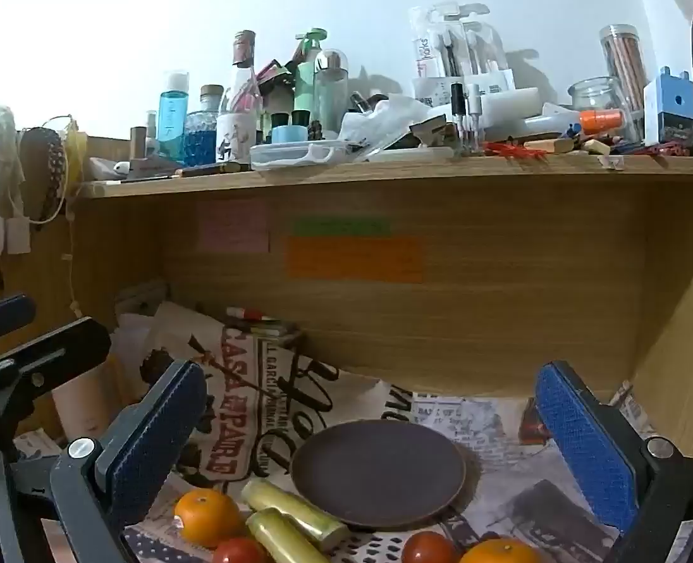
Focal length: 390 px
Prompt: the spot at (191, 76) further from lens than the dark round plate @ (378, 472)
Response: yes

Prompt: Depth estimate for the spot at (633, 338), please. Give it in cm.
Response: 44.1

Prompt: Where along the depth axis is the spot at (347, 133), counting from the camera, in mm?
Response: 350

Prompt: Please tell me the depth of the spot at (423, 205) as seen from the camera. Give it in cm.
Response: 51.4

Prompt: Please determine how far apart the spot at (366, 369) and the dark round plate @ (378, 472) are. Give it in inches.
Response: 7.6

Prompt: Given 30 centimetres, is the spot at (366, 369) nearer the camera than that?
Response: no

